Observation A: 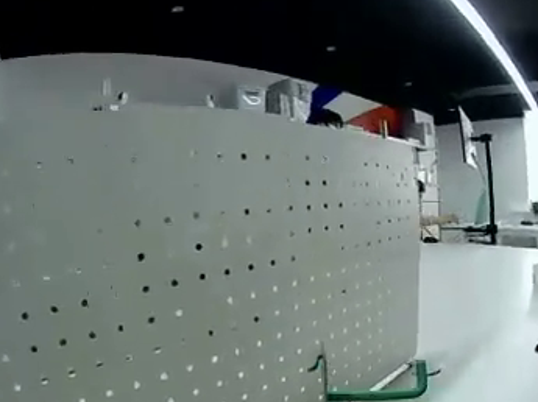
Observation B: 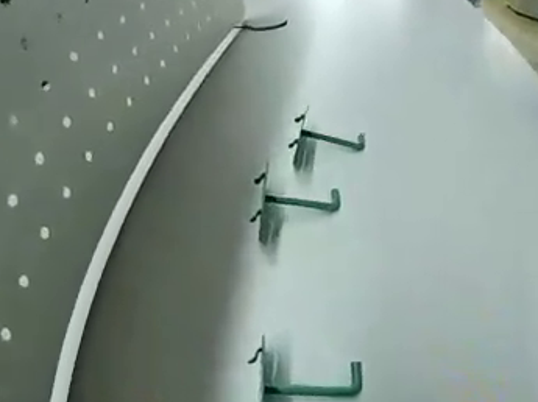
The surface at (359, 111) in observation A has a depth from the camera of 434.2 cm.
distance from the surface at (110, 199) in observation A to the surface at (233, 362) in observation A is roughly 18.4 cm
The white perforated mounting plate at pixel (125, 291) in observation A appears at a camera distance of 23.4 cm.
